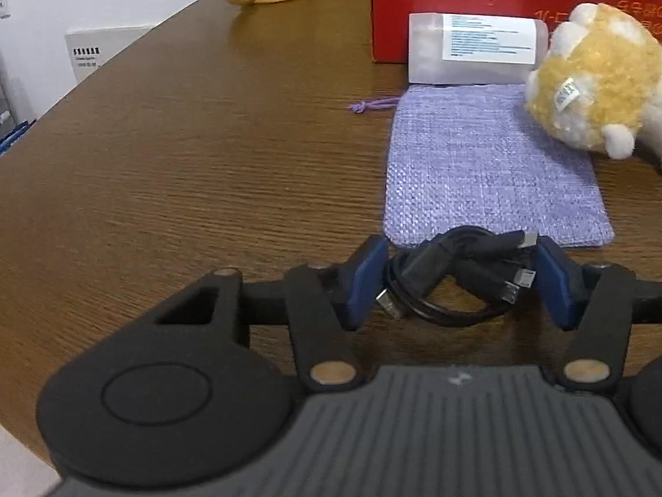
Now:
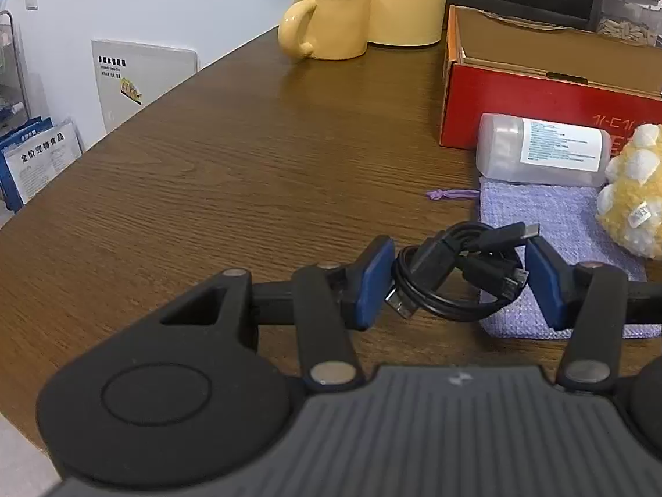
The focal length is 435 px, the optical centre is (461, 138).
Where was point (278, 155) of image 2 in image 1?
[209, 92]
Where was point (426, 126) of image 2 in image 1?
[363, 47]
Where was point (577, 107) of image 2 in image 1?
[517, 3]
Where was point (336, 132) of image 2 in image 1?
[269, 64]
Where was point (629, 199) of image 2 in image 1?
[552, 78]
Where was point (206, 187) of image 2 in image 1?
[137, 131]
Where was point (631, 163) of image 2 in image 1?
[556, 39]
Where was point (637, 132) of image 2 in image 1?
[573, 14]
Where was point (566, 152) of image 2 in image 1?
[495, 45]
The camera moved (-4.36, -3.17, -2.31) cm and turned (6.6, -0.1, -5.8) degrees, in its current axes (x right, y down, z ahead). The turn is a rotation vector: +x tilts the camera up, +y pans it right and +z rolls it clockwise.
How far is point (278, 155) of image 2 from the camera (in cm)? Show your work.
Match in image 1: (209, 92)
Lens distortion: too large to triangulate
Depth by eye ~ 29.8 cm
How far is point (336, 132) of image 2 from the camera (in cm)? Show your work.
Match in image 1: (269, 64)
Lens distortion: too large to triangulate
Depth by eye ~ 34.1 cm
